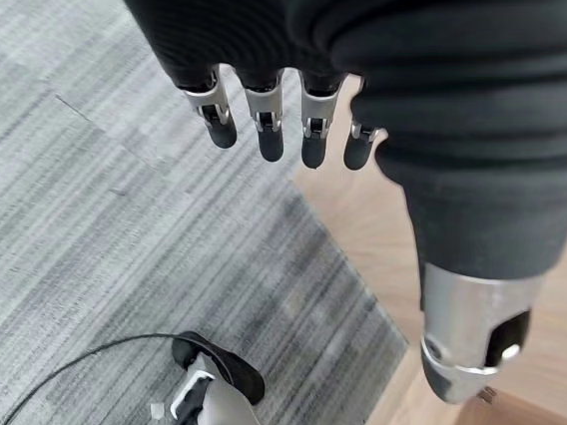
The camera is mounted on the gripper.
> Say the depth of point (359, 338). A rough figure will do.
22 inches
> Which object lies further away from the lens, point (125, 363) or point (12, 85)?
point (12, 85)
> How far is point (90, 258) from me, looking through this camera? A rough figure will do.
21 inches
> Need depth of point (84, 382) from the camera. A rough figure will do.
19 inches
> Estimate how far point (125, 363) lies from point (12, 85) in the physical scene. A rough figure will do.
20 inches
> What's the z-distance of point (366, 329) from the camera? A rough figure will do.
22 inches
